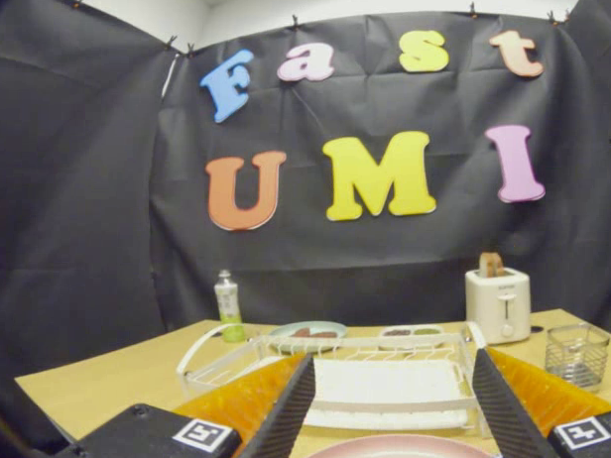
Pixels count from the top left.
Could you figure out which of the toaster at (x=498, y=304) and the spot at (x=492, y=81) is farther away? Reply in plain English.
Of the toaster at (x=498, y=304) and the spot at (x=492, y=81), the more distant from the viewpoint is the spot at (x=492, y=81).

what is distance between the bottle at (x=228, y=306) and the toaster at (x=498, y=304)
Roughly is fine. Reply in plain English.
A string stretched from the bottle at (x=228, y=306) to the toaster at (x=498, y=304) would measure 65 cm.

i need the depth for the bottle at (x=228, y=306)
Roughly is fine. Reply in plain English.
The distance from the camera to the bottle at (x=228, y=306) is 81 cm.

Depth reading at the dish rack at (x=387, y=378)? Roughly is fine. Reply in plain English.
The dish rack at (x=387, y=378) is at a depth of 47 cm.

